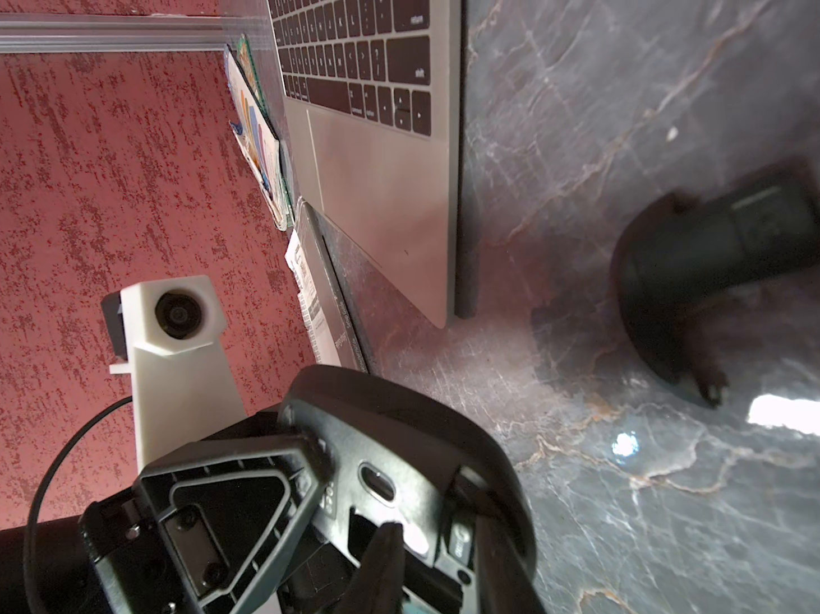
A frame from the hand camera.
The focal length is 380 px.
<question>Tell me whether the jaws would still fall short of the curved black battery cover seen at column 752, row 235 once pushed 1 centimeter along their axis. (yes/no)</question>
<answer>Yes.</answer>
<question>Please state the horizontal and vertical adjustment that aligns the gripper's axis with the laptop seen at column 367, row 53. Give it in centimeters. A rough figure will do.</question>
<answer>4 centimeters to the left; 12 centimeters up.</answer>
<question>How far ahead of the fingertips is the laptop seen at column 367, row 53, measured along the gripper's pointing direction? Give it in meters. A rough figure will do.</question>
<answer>About 0.18 meters.</answer>
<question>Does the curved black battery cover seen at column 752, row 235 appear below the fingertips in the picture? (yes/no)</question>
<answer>No.</answer>
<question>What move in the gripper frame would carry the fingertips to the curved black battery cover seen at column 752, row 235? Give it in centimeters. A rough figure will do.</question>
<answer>7 centimeters to the right; 7 centimeters up; 2 centimeters forward.</answer>
